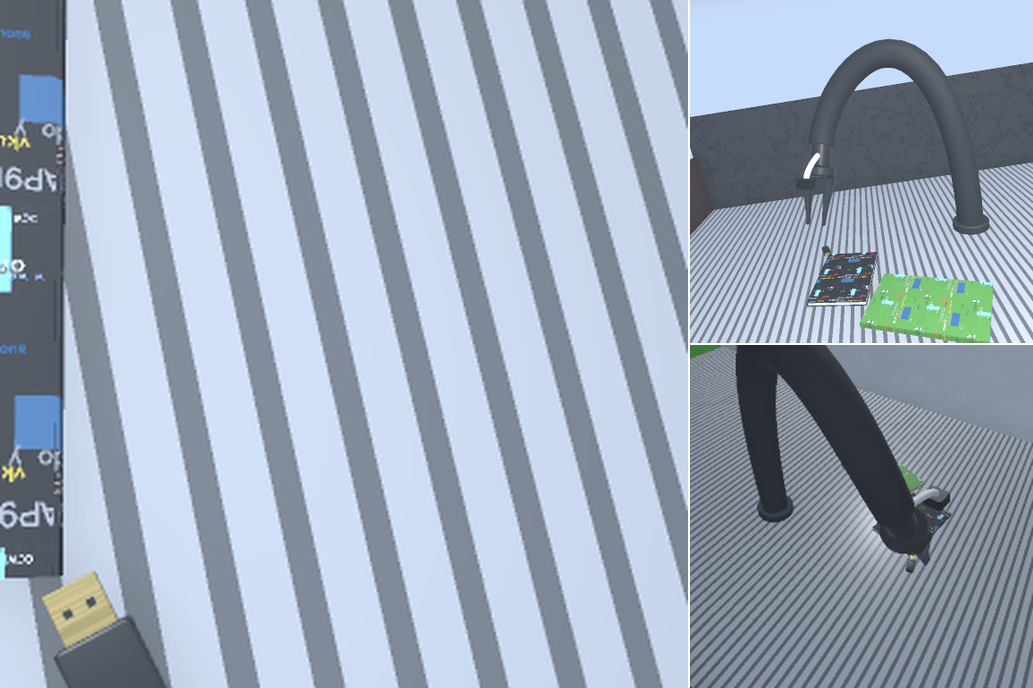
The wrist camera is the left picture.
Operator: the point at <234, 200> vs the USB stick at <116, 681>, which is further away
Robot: the point at <234, 200>
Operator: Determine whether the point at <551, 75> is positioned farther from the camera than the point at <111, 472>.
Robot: yes
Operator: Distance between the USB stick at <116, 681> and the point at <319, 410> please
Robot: roughly 7.6 centimeters
